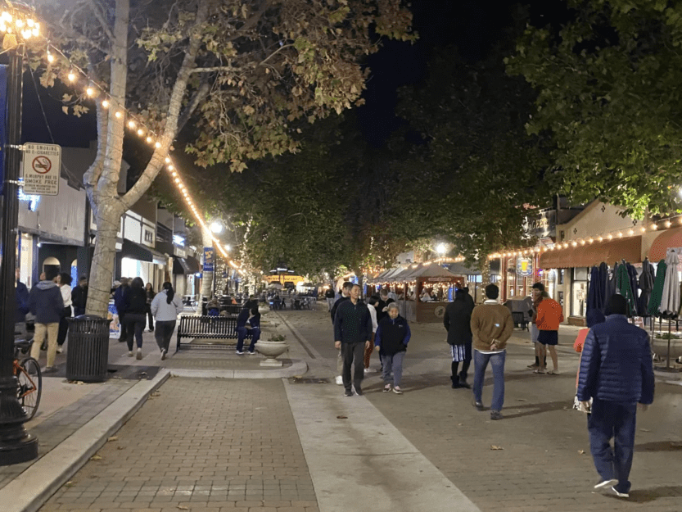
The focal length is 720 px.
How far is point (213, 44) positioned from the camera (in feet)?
41.3

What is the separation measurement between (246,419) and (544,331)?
288 inches

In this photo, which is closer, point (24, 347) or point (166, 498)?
point (166, 498)

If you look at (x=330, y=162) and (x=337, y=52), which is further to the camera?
(x=330, y=162)

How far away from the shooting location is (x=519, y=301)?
29.2 m

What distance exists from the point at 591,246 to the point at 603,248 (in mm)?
1256

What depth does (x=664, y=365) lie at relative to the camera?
1651cm

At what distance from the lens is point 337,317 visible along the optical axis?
11533mm

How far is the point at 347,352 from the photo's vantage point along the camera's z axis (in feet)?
38.3

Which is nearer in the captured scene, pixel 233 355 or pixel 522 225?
pixel 233 355

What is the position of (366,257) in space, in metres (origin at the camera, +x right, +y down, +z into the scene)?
(2.15, 0.14, 60.54)

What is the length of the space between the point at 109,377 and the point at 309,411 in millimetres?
4291

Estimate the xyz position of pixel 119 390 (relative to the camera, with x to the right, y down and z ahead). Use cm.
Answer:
(-346, 210, 1123)

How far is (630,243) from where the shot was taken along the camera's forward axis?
2582 centimetres

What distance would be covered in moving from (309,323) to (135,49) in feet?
65.6

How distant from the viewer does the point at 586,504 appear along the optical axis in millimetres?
5923

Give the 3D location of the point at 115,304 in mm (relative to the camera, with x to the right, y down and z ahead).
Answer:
(-6089, 1302, 19380)

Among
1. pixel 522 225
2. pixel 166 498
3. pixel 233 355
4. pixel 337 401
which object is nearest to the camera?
pixel 166 498

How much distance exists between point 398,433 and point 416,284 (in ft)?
86.5

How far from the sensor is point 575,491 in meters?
6.30

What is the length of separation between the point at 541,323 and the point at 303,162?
69.9ft

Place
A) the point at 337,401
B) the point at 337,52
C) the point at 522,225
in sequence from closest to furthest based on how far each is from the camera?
the point at 337,401 < the point at 337,52 < the point at 522,225

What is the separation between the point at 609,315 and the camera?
20.7ft
